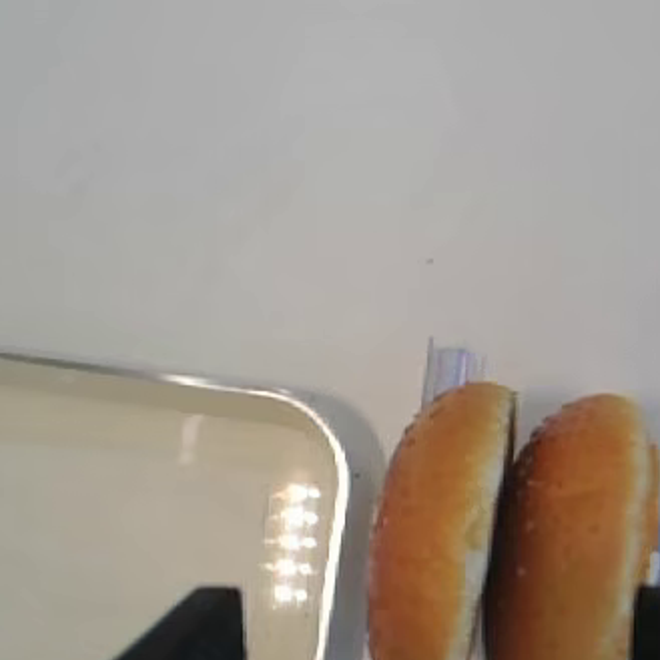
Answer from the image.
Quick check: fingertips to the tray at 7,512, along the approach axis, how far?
204 mm or so.

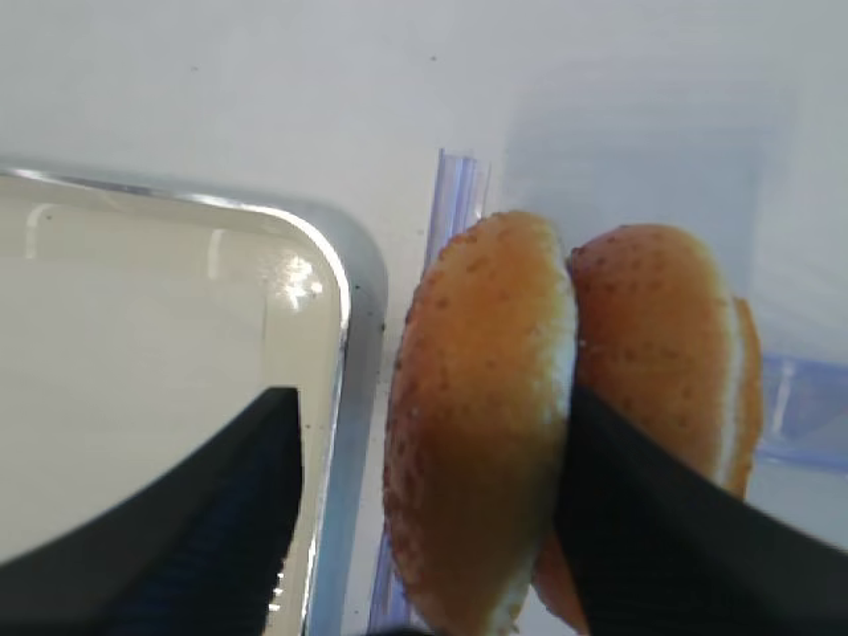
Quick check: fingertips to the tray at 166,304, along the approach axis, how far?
96 mm or so.

